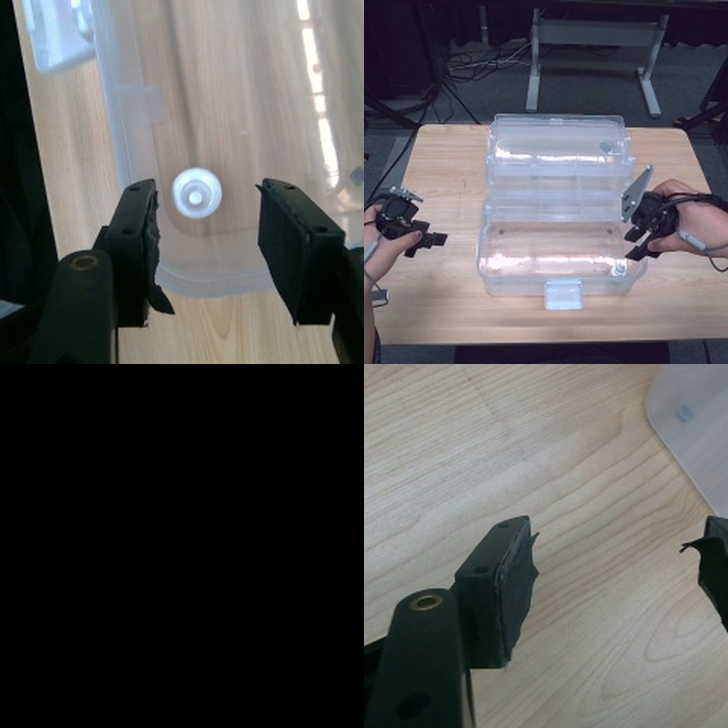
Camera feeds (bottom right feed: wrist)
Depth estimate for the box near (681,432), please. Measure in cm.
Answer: 18.0 centimetres.
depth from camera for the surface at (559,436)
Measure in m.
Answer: 0.195 metres.
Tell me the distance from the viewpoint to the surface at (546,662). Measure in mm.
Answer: 168 millimetres.
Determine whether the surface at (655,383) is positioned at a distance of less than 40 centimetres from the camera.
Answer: Yes.
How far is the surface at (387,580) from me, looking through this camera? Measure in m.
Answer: 0.173 metres.
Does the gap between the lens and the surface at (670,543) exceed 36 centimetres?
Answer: No.
